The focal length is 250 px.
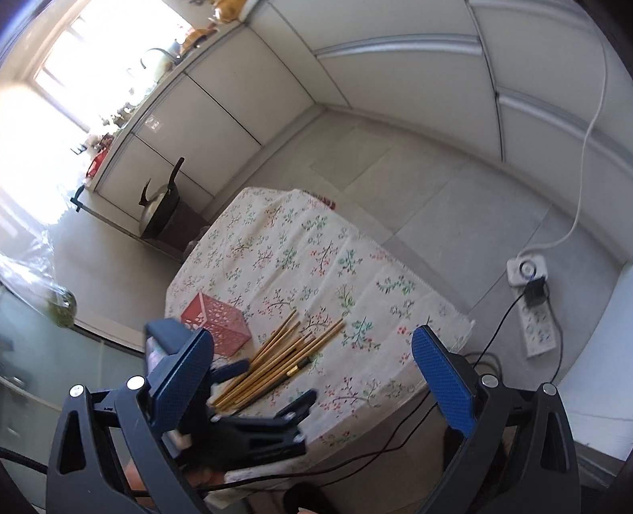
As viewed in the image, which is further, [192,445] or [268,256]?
[268,256]

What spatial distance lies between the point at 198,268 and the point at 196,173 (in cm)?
83.8

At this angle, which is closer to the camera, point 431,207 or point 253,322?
point 253,322

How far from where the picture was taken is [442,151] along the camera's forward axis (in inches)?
27.52

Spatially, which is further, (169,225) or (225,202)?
(225,202)

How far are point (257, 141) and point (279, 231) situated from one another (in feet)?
3.29

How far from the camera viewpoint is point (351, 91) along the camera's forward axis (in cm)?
83.8

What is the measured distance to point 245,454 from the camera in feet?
0.42

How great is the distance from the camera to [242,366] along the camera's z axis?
271mm

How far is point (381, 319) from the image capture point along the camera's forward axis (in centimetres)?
29.9

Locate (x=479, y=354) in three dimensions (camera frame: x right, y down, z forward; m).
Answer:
(0.342, 0.201, 0.405)

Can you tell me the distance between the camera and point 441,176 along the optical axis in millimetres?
662

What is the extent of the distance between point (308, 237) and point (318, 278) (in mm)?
92

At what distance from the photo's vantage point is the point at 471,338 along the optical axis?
1.416 feet

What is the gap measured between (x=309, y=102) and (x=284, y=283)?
1251 mm

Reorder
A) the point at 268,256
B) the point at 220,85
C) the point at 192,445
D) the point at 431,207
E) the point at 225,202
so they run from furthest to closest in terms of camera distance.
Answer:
the point at 225,202 > the point at 220,85 > the point at 431,207 > the point at 268,256 > the point at 192,445

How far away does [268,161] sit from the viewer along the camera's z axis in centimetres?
138.4

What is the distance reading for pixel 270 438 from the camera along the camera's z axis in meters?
0.15

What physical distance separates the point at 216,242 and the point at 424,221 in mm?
574

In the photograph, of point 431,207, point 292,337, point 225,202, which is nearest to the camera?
point 292,337

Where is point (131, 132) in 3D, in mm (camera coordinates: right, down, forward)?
(-955, -652, 884)

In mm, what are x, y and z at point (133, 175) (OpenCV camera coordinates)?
(-994, -450, 1023)

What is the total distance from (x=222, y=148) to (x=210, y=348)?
4.447 ft
